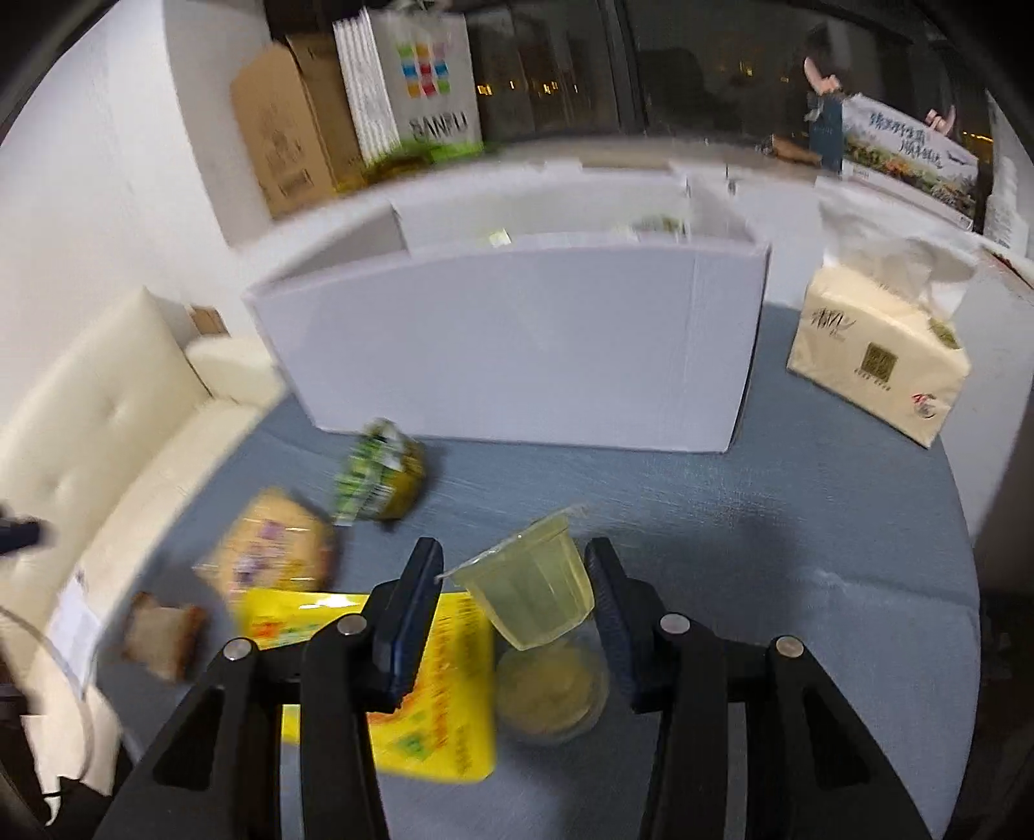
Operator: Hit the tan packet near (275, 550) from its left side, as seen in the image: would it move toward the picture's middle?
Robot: yes
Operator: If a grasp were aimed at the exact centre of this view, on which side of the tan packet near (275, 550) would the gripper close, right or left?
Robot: right
